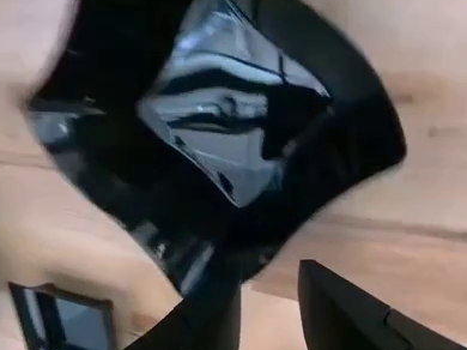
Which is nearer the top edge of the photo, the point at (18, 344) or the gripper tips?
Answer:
The gripper tips.
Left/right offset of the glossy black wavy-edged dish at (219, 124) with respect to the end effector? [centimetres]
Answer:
Left: 1.6 cm.
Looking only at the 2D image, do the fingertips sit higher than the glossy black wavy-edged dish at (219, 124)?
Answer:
No.
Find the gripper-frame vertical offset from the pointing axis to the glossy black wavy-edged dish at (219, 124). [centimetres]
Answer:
Up: 3.7 cm.
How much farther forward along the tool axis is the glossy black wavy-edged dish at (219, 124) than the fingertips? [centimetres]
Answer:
2.9 cm.
